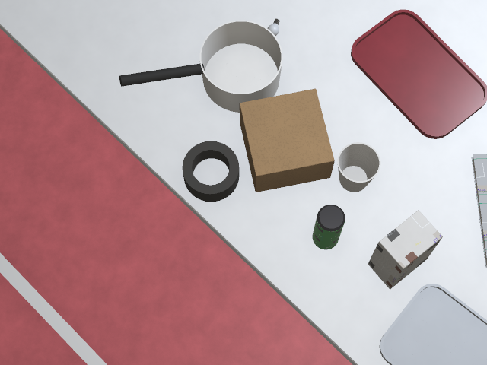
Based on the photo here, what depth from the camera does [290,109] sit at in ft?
6.004

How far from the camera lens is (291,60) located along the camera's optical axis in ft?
6.485

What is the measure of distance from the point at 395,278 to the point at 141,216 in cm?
97.9

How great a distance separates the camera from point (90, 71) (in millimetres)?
1968

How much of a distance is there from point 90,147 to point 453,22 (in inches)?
43.09

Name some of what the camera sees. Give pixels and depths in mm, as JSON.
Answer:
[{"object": "cup", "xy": [358, 166], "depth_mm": 1887}, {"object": "box", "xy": [404, 249], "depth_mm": 1665}]

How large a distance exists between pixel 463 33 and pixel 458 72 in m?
0.098

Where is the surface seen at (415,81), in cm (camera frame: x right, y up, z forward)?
(36.7, 21.6, 195.6)

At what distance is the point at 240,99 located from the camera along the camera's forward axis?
1.869 metres

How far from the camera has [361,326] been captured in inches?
70.03

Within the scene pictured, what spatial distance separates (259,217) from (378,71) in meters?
0.417

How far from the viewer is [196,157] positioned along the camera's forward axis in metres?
1.855

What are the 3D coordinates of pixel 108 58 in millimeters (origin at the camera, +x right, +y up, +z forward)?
(-292, 269, 1979)

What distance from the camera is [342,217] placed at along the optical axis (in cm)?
171.4

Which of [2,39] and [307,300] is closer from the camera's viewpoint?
[307,300]

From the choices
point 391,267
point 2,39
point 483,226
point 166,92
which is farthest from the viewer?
point 2,39

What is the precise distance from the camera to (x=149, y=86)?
77.00 inches

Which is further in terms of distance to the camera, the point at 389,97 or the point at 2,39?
the point at 2,39
